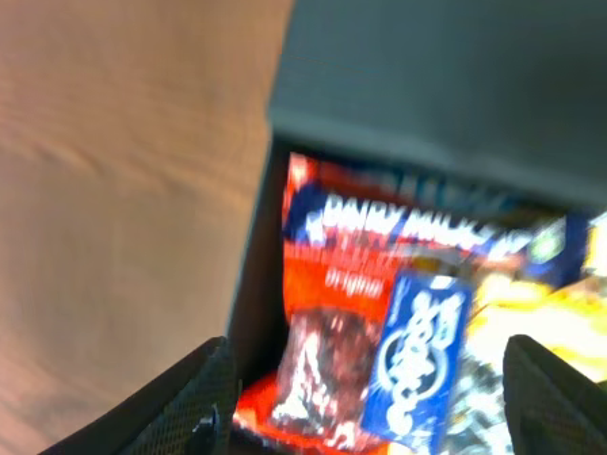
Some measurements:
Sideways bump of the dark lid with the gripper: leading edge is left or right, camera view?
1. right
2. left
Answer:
1. right
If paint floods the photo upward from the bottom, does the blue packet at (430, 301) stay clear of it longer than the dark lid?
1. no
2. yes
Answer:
1. no
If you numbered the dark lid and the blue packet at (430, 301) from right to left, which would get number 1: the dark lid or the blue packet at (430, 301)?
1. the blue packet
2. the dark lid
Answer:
2. the dark lid
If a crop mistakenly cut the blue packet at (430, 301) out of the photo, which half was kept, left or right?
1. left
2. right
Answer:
1. left
